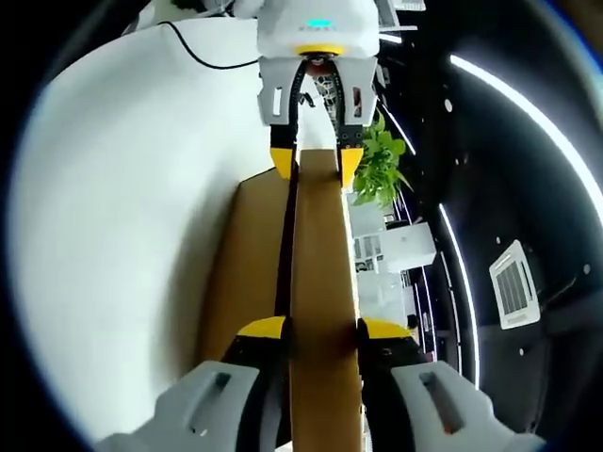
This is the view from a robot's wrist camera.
is the surface at (222, 301) behind the surface at (212, 243) depth-wise
Return a boolean.

false

Camera distance of the surface at (166, 226)?

14.2 cm

Which is further off, the surface at (256, 295) or the surface at (448, 235)?

the surface at (448, 235)

If I'm looking through this camera, how far away is the surface at (458, 145)?

247.1 cm

